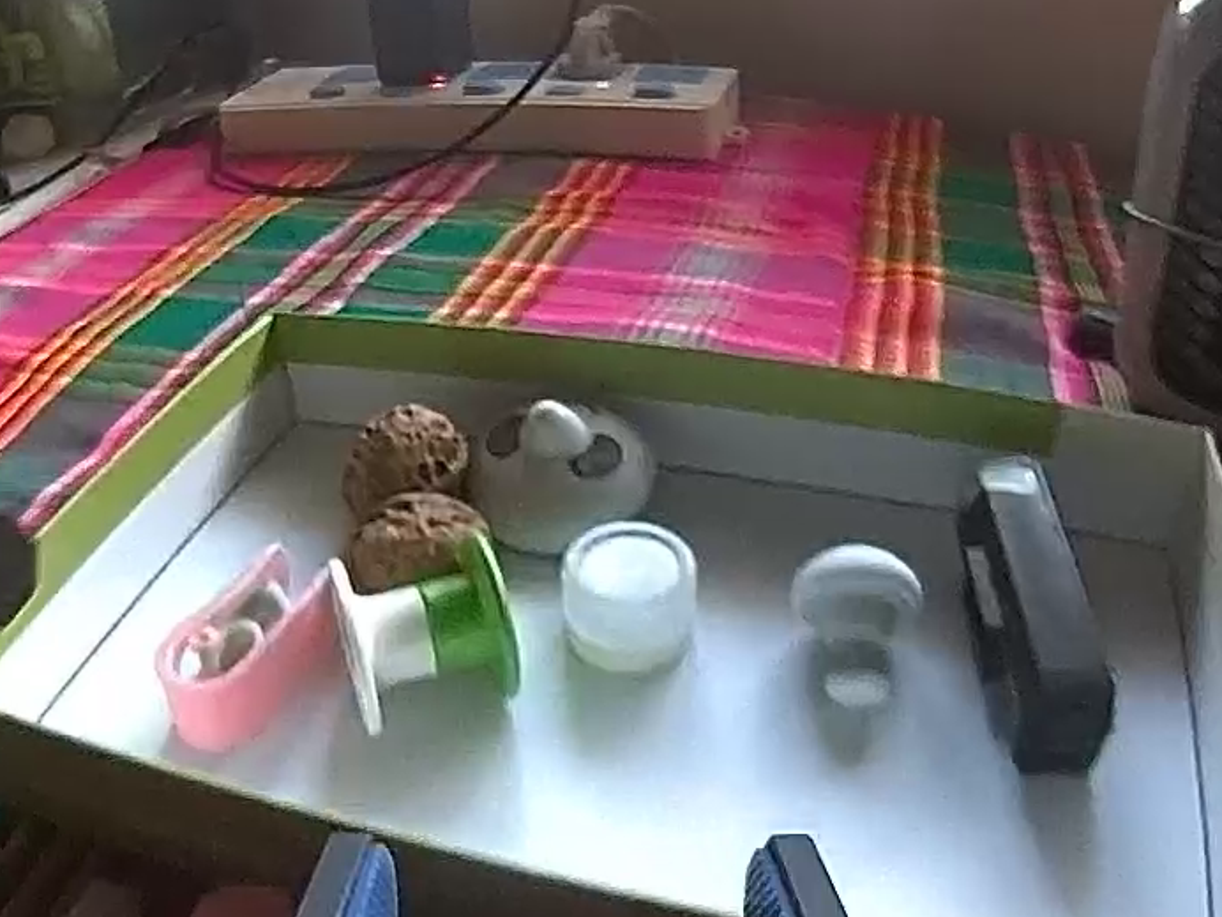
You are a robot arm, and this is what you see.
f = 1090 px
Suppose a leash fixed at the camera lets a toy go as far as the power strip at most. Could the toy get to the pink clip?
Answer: yes
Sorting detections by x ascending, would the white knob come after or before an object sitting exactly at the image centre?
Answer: after
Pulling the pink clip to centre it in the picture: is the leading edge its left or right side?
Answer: right
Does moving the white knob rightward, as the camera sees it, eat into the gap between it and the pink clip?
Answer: no
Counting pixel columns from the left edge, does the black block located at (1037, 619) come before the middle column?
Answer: no
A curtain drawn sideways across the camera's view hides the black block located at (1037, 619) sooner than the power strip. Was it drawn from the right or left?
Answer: right
